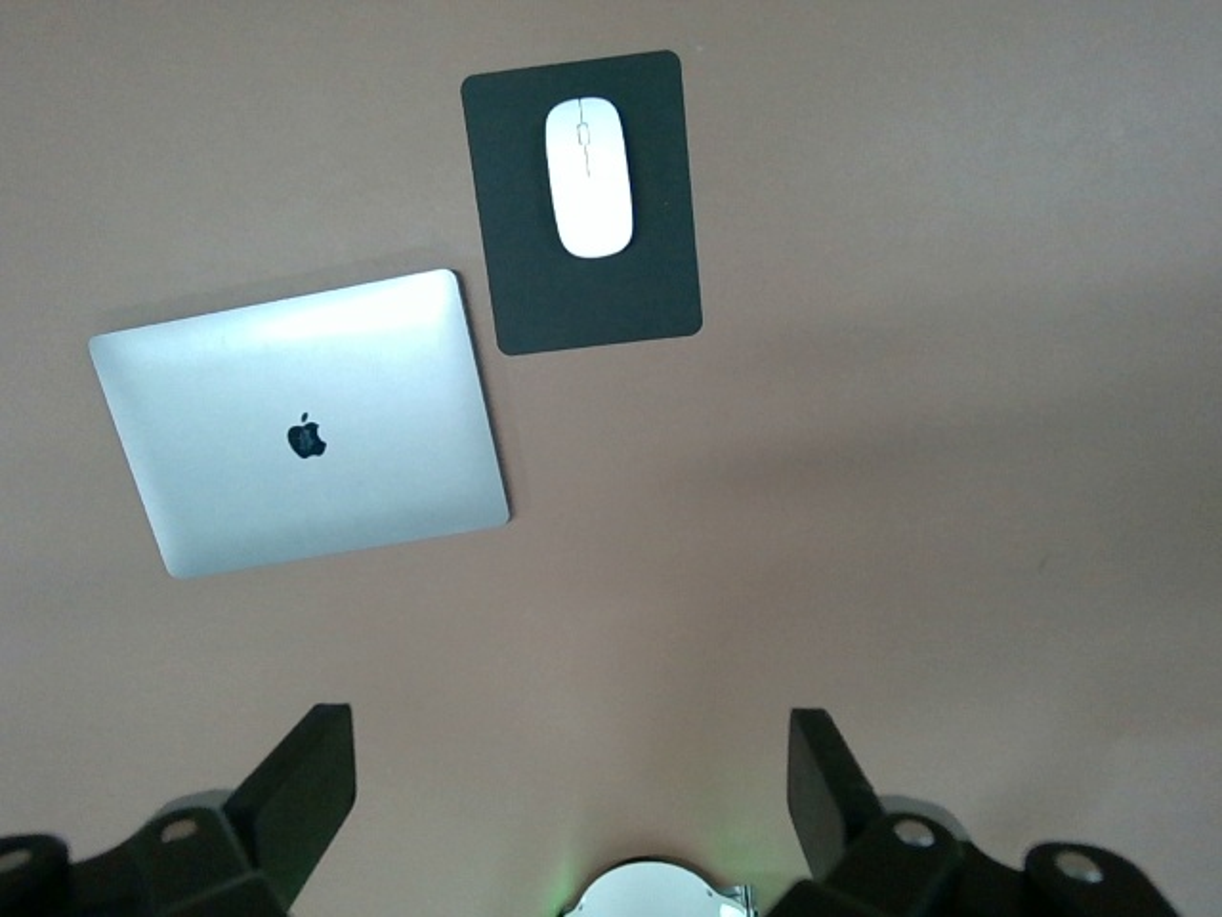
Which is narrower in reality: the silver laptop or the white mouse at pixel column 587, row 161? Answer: the white mouse
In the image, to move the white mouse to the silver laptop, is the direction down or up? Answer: down
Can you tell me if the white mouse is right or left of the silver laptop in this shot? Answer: right
